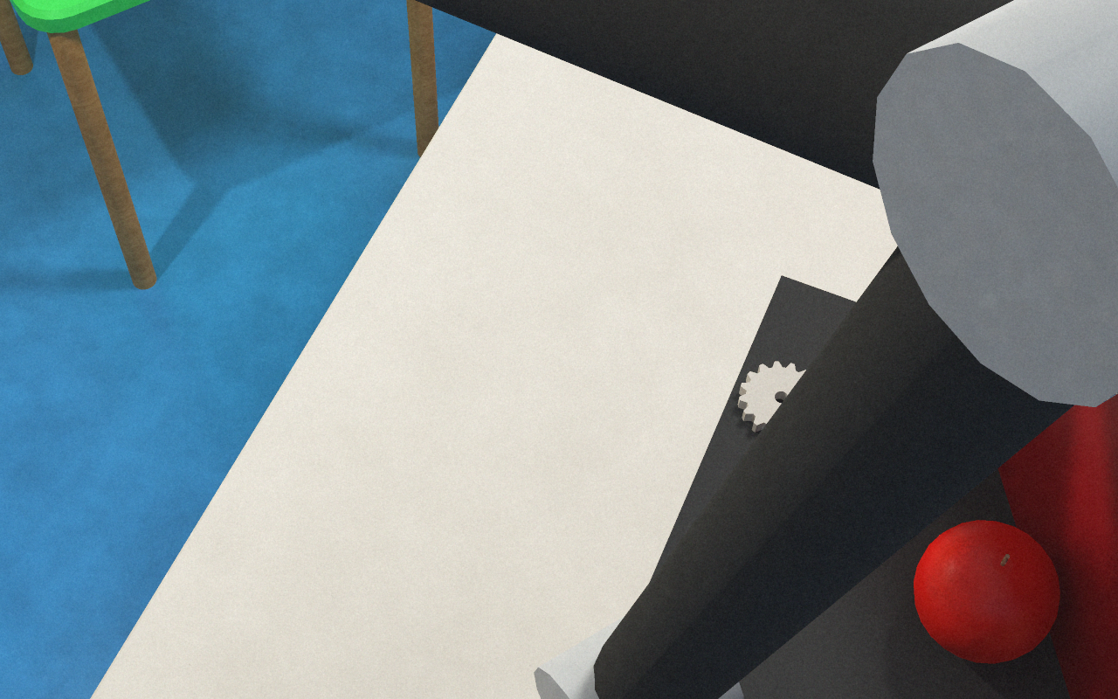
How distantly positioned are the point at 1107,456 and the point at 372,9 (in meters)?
1.51

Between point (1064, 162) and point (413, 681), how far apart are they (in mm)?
703

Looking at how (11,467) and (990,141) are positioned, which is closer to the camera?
(990,141)

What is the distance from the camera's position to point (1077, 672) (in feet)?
2.98

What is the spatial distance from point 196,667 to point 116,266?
110.1 centimetres

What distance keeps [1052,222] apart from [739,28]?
0.10 m

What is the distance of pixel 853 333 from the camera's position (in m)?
0.40

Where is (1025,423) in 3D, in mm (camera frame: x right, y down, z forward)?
(104, 16, 366)

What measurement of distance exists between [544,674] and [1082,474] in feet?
1.01

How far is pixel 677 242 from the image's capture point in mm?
1081

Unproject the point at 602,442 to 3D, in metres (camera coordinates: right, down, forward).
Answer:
(0.026, 0.057, 1.000)

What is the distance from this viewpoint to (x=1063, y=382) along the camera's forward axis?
29.6 cm

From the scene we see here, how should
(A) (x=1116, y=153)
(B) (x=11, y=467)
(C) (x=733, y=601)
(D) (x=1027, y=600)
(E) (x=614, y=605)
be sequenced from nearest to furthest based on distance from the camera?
1. (A) (x=1116, y=153)
2. (C) (x=733, y=601)
3. (D) (x=1027, y=600)
4. (E) (x=614, y=605)
5. (B) (x=11, y=467)

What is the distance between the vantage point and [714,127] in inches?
44.61

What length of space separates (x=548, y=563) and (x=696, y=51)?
2.060 ft

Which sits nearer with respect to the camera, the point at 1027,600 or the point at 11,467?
the point at 1027,600

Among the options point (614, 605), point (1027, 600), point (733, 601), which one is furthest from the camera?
point (614, 605)

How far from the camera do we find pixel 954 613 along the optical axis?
2.904ft

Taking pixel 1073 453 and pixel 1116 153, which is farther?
pixel 1073 453

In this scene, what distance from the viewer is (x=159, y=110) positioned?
2.06 m

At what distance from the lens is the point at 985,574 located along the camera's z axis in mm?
881

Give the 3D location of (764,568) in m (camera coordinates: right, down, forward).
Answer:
(0.063, 0.067, 0.506)

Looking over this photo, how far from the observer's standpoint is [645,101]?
1143 mm
